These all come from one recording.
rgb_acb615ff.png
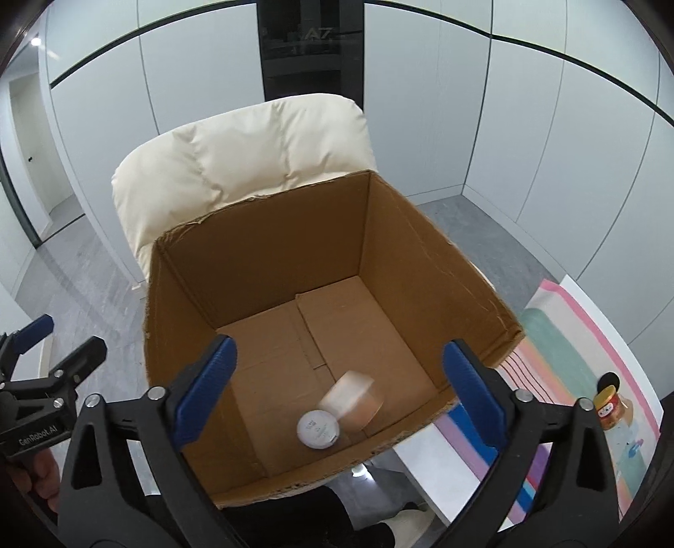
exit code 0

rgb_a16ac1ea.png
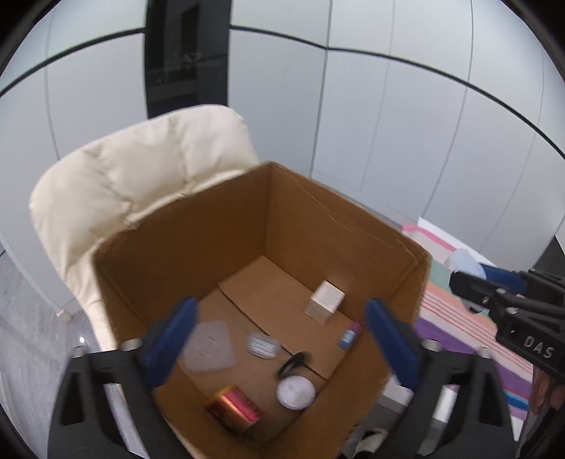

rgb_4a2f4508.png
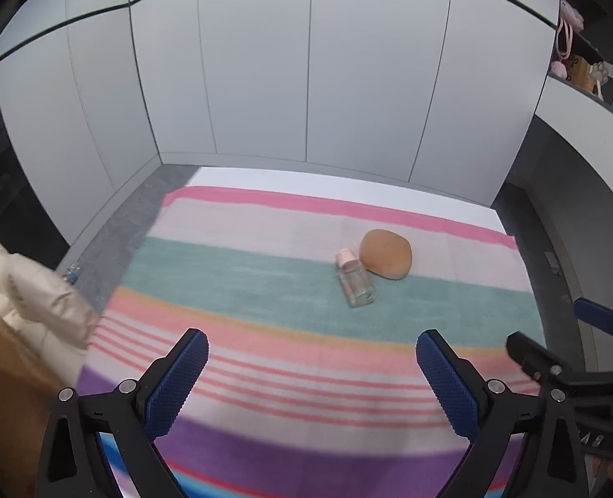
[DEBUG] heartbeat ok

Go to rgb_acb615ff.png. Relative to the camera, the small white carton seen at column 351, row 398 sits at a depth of 31cm.
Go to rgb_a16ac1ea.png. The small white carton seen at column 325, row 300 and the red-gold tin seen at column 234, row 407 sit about 22cm from each other.
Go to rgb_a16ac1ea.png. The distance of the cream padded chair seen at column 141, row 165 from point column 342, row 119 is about 129cm.
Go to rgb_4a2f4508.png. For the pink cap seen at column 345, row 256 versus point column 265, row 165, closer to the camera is the pink cap seen at column 345, row 256.
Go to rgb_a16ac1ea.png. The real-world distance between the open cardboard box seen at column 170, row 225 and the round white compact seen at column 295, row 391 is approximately 29cm.
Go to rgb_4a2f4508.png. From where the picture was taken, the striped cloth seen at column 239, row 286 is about 26cm away.
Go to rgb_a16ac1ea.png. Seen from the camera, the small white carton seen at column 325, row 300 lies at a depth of 34cm.
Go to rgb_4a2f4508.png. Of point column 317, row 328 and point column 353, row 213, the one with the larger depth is point column 353, row 213.
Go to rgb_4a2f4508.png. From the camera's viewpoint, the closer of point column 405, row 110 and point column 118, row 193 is point column 405, row 110.
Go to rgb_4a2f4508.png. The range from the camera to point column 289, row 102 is 92cm.
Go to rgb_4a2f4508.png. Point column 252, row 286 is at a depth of 26cm.
